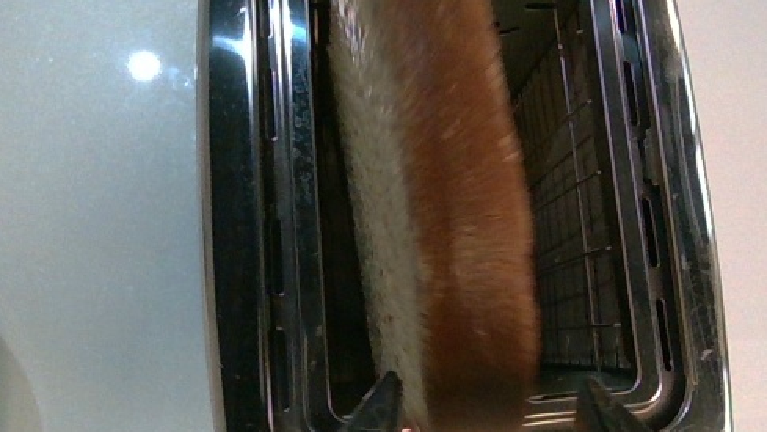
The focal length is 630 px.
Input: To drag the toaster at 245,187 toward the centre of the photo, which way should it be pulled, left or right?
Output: right
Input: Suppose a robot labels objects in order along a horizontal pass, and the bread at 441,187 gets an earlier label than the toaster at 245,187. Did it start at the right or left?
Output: right
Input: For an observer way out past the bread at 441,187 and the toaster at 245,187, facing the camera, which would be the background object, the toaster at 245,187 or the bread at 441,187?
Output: the bread
